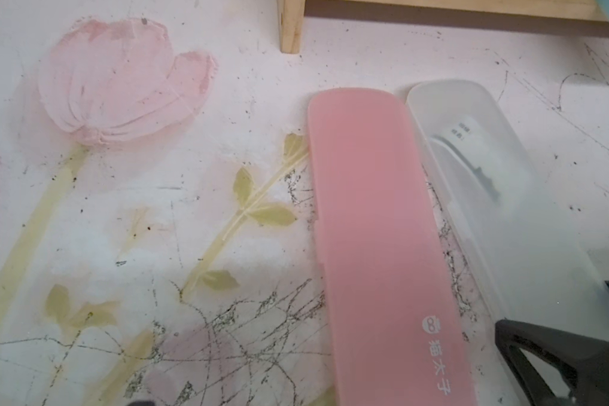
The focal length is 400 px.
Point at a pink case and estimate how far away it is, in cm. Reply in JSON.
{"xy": [405, 394], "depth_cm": 20.9}
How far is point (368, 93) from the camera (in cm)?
29.5
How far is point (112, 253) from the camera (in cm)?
22.8
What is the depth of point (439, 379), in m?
0.216
